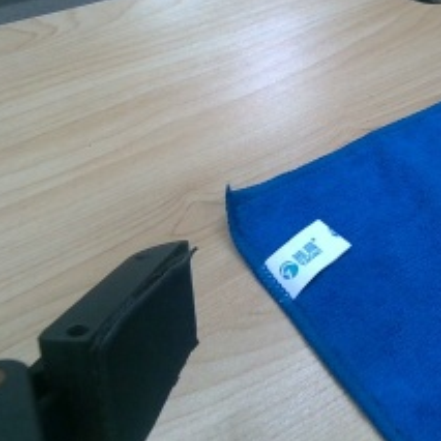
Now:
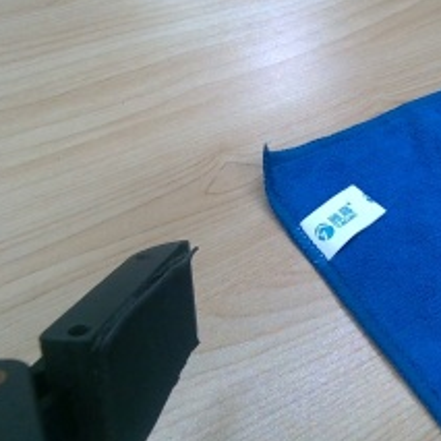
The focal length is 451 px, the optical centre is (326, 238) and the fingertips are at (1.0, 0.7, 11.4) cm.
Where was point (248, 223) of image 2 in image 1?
[214, 264]
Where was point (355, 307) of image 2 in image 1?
[320, 346]
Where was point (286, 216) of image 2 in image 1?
[251, 255]
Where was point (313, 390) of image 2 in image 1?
[278, 434]
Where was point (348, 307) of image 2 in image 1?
[314, 346]
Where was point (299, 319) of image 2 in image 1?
[264, 361]
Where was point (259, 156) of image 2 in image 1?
[223, 196]
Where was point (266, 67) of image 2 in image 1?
[234, 100]
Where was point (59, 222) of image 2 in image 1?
[23, 273]
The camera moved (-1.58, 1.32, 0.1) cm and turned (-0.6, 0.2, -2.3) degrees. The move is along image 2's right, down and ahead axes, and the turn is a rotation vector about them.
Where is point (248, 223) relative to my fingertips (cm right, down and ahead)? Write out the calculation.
Same point in image 1: (214, 264)
Lens distortion: small
Without the rotation = (214, 264) rotated by (0.6, -0.2, 2.3) degrees = (212, 255)
Parallax in x = 212 - 248 = -36 px
Pixels from centre = 212 - 326 = -114 px
Depth = (focal length · move right - pixels from centre · move ahead) / parallax = (451 · (-1.58) - (-114) · 0.1) / (-36) = (-712.58 - (-11.4)) / (-36) = -701.18 / (-36) = 19.5 cm
Right of the camera = (x - centre x) · depth / focal length = (248 - 326) · 19.5 / 451 = -3.4 cm
Down from the camera = (y - centre y) · depth / focal length = (223 - 238) · 19.5 / 451 = -0.6 cm
Offset = (right, down, depth) - fingertips = (-3.4, -0.6, 19.5) - (1.0, 0.7, 11.4) = (-4.4, -1.3, 8.1) cm
Between the fingers? no
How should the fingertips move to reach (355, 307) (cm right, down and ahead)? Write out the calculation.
Same point in image 1: (320, 346)
Lens distortion: small
Without the rotation = (320, 346) rotated by (0.6, -0.2, 2.3) degrees = (314, 341)
Parallax in x = 314 - 355 = -41 px
Pixels from centre = 314 - 326 = -12 px
Depth = (focal length · move right - pixels from centre · move ahead) / parallax = (451 · (-1.58) - (-12) · 0.1) / (-41) = (-712.58 - (-1.2)) / (-41) = -711.38 / (-41) = 17.4 cm
Right of the camera = (x - centre x) · depth / focal length = (355 - 326) · 17.4 / 451 = 1.1 cm
Down from the camera = (y - centre y) · depth / focal length = (307 - 238) · 17.4 / 451 = 2.7 cm
Offset = (right, down, depth) - fingertips = (1.1, 2.7, 17.4) - (1.0, 0.7, 11.4) = (0.1, 2.0, 6.0) cm
Between the fingers? no
